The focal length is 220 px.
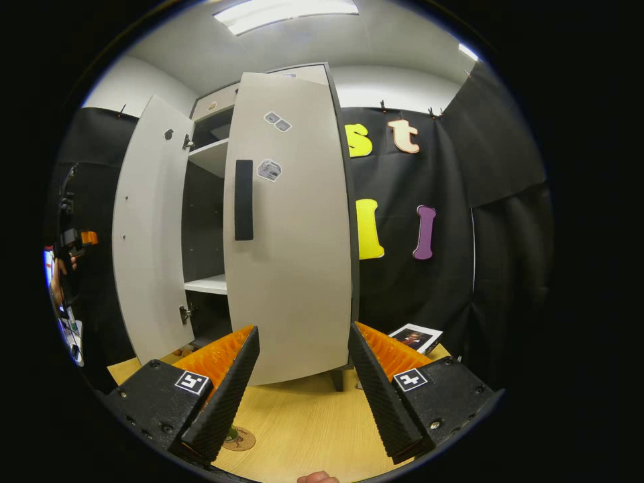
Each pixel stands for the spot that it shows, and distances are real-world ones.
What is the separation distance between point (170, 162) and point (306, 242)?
51.7cm

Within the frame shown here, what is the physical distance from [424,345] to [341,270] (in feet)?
1.295

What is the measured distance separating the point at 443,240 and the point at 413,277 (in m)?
0.265

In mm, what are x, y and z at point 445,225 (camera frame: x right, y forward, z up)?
(633, 955, 93)

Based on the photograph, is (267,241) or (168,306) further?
(168,306)

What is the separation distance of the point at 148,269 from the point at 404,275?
98.1cm

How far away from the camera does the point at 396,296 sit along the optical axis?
920 mm

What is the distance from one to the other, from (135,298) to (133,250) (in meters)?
0.140

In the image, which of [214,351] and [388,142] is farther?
[388,142]

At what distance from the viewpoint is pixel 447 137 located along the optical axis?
3.206ft

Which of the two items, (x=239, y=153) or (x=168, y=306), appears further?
(x=168, y=306)

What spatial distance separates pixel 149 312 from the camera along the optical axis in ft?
1.314

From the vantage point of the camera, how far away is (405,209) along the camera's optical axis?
917 mm

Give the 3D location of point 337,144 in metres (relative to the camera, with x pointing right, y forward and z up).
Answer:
(0.034, 0.380, 0.216)

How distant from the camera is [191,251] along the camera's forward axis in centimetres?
61.6

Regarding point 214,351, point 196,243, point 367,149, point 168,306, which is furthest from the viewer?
point 367,149

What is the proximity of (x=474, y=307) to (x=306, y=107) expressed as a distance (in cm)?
131.6

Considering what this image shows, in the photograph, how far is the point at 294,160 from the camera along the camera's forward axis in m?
0.359

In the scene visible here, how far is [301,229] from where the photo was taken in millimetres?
362

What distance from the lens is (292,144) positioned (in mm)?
358

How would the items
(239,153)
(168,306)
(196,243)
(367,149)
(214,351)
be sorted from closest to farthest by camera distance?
1. (214,351)
2. (239,153)
3. (168,306)
4. (196,243)
5. (367,149)

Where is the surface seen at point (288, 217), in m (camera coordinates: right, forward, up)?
(-0.056, 0.356, 0.047)

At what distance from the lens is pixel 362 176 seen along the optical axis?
89.1cm
